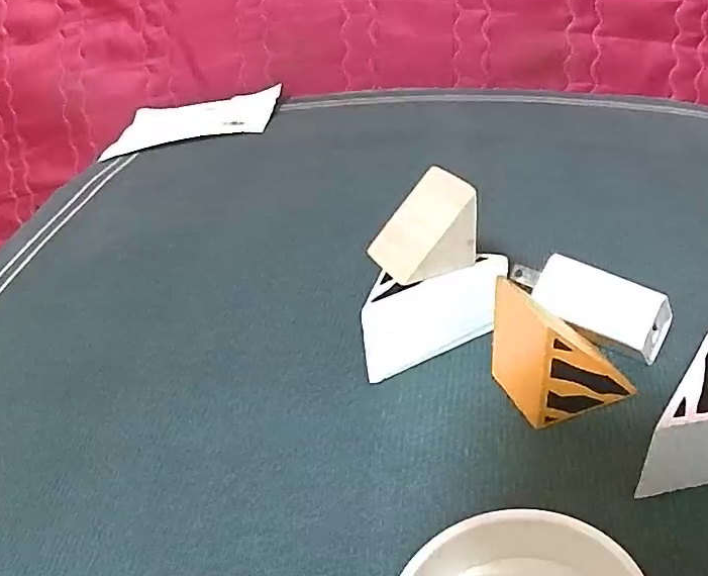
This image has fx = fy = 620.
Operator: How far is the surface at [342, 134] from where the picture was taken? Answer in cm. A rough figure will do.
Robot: about 45 cm
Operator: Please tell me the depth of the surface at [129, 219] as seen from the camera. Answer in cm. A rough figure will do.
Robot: about 37 cm
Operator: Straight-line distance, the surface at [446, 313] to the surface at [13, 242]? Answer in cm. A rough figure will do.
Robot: about 32 cm
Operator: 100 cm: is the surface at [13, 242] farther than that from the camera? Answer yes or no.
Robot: no
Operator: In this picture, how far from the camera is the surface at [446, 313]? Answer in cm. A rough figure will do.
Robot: about 21 cm
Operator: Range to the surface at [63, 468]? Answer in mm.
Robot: about 196 mm
